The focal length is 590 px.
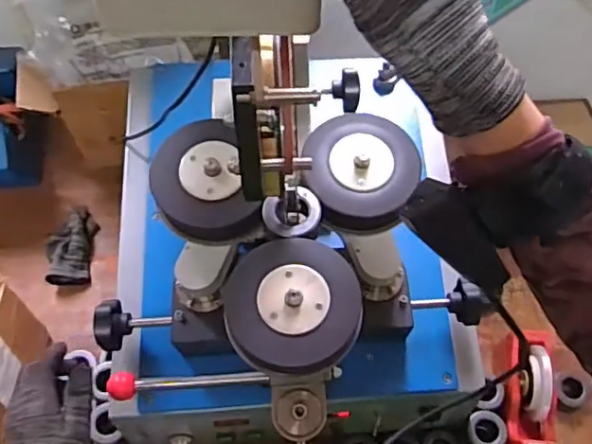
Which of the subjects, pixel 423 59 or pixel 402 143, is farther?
pixel 402 143

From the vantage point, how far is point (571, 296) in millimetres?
311

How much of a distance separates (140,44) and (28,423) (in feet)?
2.33

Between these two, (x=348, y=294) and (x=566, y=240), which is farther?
(x=348, y=294)

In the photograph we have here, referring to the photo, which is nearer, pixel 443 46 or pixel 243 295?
pixel 443 46

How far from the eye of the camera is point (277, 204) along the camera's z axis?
0.62 meters

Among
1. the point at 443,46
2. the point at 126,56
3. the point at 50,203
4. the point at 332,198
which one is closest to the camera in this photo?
the point at 443,46

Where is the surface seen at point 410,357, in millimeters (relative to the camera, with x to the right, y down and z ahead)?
(159, 187, 787)

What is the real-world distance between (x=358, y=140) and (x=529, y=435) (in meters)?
0.54

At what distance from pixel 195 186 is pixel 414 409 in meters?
0.42

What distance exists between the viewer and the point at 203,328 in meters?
0.73

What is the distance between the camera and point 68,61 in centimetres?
104.2

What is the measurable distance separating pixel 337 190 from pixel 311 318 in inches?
5.88

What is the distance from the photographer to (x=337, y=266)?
58.5cm

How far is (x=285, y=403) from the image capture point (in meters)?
0.63

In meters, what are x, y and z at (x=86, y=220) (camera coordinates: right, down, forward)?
(-0.379, -0.001, 1.105)

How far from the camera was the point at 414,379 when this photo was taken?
77.6 cm

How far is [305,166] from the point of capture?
0.55 meters

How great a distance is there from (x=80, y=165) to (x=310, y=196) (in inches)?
29.56

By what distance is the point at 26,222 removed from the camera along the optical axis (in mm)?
1158

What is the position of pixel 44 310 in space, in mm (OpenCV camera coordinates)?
(-430, 156, 1042)

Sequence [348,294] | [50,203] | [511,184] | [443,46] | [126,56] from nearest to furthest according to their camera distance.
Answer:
[443,46] < [511,184] < [348,294] < [126,56] < [50,203]

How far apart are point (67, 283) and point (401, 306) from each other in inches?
23.77
